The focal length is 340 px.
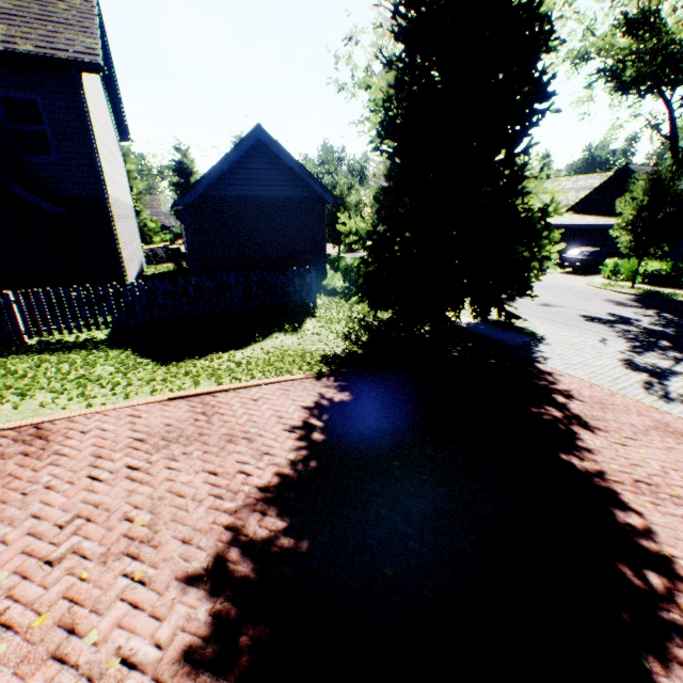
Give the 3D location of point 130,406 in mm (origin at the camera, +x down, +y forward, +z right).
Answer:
(1171, 6191, -3821)

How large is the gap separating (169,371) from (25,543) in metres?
4.27

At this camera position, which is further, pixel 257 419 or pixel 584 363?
pixel 584 363

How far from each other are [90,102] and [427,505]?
14.4m

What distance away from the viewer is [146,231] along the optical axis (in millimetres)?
32375

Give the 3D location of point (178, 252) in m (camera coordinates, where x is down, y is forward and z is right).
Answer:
(-6.56, 25.14, -11.98)

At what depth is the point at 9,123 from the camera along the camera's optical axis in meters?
9.85

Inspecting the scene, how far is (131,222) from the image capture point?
16766 millimetres

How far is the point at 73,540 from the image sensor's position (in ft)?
11.8

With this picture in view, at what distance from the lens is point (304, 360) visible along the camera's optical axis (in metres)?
9.00

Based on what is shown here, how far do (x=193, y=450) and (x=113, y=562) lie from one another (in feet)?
5.96

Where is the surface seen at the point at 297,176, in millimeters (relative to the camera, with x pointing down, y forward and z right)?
(-6401, 13258, -1719)

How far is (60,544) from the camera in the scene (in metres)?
3.54

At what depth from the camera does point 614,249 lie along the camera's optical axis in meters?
30.3

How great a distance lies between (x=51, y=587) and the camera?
313 cm

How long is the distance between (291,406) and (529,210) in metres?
7.37

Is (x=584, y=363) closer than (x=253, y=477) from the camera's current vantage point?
No

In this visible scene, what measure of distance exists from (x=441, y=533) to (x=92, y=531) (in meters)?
3.87

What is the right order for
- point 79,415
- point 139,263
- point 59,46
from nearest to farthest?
point 79,415, point 59,46, point 139,263

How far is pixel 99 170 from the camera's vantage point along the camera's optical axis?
1053 centimetres

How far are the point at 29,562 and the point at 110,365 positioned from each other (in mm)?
5277

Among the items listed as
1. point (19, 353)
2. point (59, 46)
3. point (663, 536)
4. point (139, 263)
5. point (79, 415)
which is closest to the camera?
point (663, 536)

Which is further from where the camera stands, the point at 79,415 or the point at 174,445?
the point at 79,415
